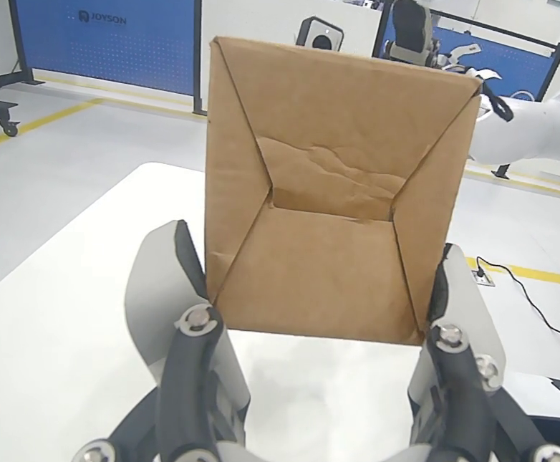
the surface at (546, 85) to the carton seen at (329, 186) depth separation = 8.2 feet
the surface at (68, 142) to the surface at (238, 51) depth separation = 7.2 feet
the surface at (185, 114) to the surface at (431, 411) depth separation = 10.1 feet
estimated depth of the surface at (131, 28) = 9.7 feet
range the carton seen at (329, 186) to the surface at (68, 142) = 8.6 feet
